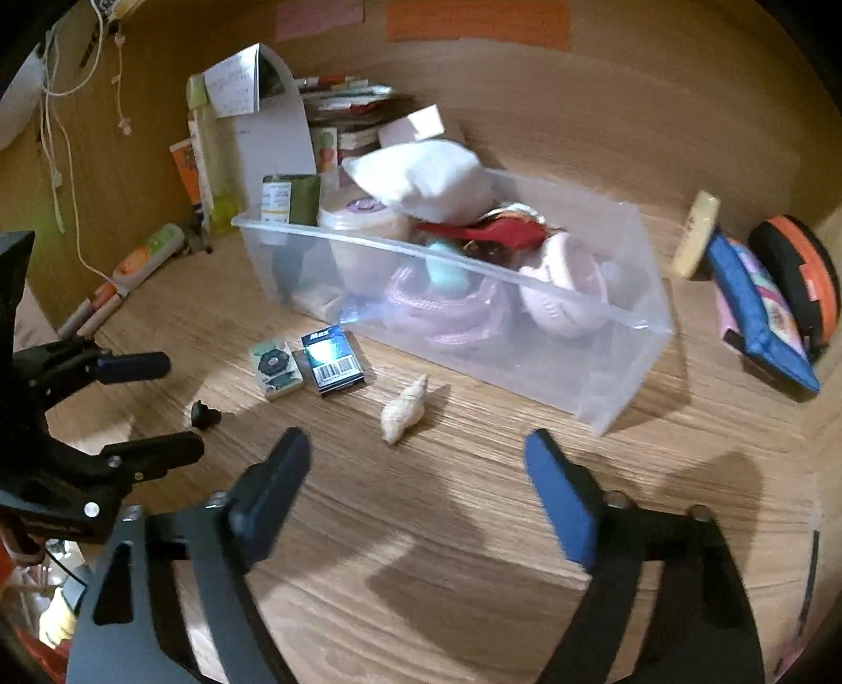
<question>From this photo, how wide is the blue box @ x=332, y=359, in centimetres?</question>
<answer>It measures about 2.8 cm.</answer>
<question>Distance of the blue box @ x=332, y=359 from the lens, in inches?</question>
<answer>It's about 7.3 in away.</answer>
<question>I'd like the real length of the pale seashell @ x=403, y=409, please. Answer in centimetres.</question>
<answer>Around 3.2 cm long.</answer>
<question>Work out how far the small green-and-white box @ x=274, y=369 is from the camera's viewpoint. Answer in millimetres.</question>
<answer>It's 172 mm away.</answer>
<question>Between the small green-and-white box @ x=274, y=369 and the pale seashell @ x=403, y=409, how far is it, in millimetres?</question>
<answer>Roughly 78 mm in a straight line.</answer>
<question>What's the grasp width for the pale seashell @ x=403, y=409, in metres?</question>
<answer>Something like 0.017 m.</answer>
